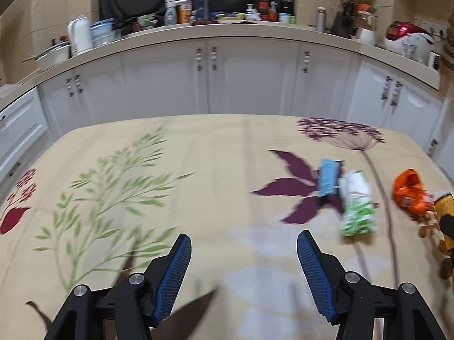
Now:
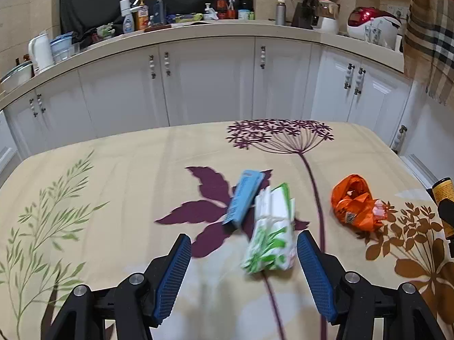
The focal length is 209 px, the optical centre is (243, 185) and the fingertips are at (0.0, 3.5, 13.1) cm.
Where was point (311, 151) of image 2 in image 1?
[369, 150]
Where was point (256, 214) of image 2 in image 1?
[342, 192]
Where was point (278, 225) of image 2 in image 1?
[364, 200]
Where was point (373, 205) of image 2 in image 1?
[424, 194]
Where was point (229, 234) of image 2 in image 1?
[320, 206]
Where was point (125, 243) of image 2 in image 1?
[223, 209]
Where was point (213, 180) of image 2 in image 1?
[297, 163]
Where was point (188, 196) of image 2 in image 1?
[278, 173]
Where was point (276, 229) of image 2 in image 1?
[364, 202]
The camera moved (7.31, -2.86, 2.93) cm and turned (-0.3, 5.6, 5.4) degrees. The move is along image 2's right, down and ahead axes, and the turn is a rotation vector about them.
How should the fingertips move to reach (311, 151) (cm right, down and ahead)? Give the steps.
Same point in image 1: (369, 150)
Lens distortion: too large to triangulate
Depth ≈ 27.0 cm
Right of the camera ≈ 9.1 cm
Down from the camera ≈ -4.6 cm
From the fingertips = (right, down, depth) − fingertips = (9.1, -4.6, 27.0) − (0.0, 3.5, 13.1) = (9.1, -8.1, 13.9) cm
Is that point where the fingertips would close? no
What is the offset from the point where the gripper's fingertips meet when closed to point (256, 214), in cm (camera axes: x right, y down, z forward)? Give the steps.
Same point in image 1: (342, 192)
Lens distortion: too large to triangulate
Depth ≈ 17.8 cm
Right of the camera = (x − centre x) × depth ÷ focal length = (256 − 243) × 17.8 ÷ 209 = 1.1 cm
Down from the camera = (y − centre y) × depth ÷ focal length = (214 − 185) × 17.8 ÷ 209 = 2.5 cm
From the fingertips = (right, down, depth) − fingertips = (1.1, 2.5, 17.8) − (0.0, 3.5, 13.1) = (1.1, -1.0, 4.7) cm
Is that point where the fingertips would close? no
